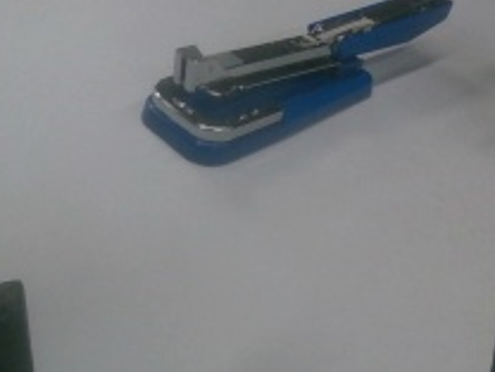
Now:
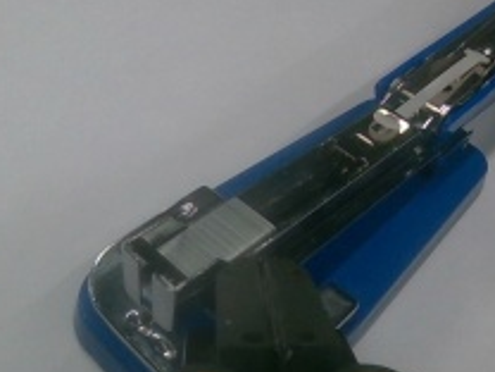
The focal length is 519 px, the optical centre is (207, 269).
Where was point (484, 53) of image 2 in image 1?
[372, 19]
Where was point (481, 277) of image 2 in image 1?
[359, 127]
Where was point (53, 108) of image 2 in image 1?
[130, 39]
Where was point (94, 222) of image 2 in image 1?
[152, 85]
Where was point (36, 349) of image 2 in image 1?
[123, 125]
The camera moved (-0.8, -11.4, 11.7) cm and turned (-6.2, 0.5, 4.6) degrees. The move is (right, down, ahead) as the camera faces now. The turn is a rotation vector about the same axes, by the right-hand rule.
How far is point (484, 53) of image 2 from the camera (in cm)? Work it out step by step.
In image 1: (372, 19)
Lens distortion: small
Without the rotation = (372, 19) rotated by (6.2, -0.5, -4.6) degrees = (353, -67)
Parallax in x = 353 - 484 = -131 px
Pixels from centre = 353 - 207 = 146 px
Depth = (focal length * move right - pixels from centre * move ahead) / parallax = (519 * (-0.8) - 146 * 11.7) / (-131) = (-415.2 - 1708.2) / (-131) = -2123.4 / (-131) = 16.2 cm
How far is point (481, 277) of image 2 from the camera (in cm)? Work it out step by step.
In image 1: (359, 127)
Lens distortion: small
Without the rotation = (359, 127) rotated by (6.2, -0.5, -4.6) degrees = (345, 53)
Parallax in y = 53 - 277 = -224 px
Pixels from centre = 53 - 269 = -216 px
Depth = (focal length * move down - pixels from centre * move ahead) / parallax = (519 * (-11.4) - (-216) * 11.7) / (-224) = (-5916.6 - (-2527.2)) / (-224) = -3389.4 / (-224) = 15.1 cm
